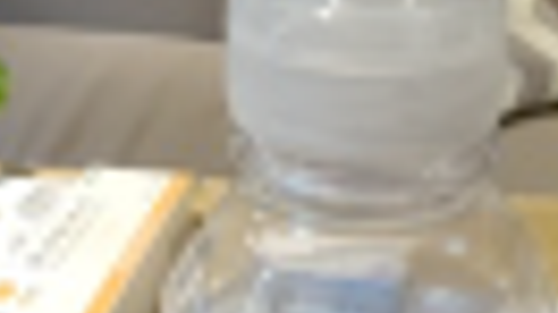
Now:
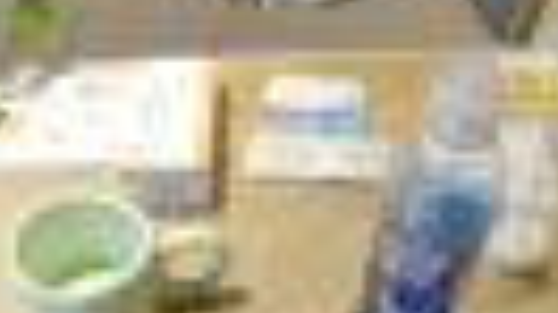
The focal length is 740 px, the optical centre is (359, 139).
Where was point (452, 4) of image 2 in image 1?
out of view
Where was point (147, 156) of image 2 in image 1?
[14, 305]
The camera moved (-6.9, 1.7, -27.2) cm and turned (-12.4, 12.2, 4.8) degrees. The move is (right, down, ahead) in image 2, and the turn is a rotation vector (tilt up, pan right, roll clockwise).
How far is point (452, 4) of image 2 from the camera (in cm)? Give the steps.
Same point in image 1: out of view, so can't triangulate
Estimated depth ≈ 141.3 cm
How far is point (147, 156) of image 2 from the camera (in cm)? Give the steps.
Same point in image 1: (14, 305)
Lens distortion: too large to triangulate
Estimated depth ≈ 57.7 cm
